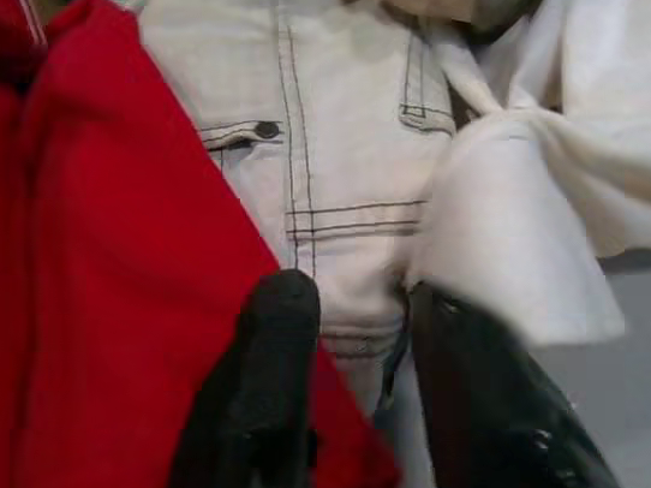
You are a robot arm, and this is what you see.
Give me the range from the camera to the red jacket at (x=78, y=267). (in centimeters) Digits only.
12.6
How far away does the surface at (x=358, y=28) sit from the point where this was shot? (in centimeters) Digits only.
16.5
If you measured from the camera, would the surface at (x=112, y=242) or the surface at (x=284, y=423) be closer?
surface at (x=284, y=423)
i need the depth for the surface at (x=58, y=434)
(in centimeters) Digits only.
10.9
